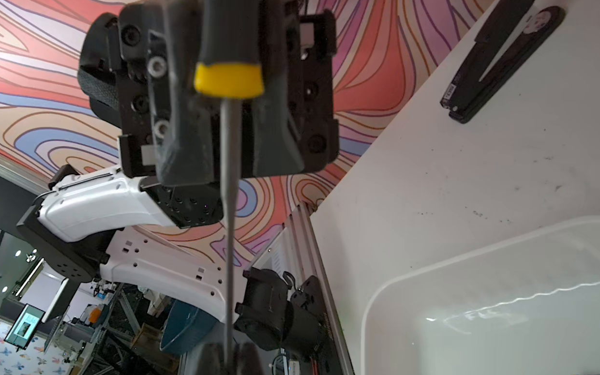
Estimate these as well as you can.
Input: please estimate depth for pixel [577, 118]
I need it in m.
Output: 0.395 m
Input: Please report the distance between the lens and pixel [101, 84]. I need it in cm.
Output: 19.7 cm
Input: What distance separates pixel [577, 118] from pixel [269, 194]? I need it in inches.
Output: 20.6 in
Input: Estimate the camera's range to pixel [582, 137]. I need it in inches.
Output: 15.0 in
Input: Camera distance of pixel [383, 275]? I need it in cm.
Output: 49.0 cm
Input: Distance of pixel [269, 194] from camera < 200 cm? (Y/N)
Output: Y
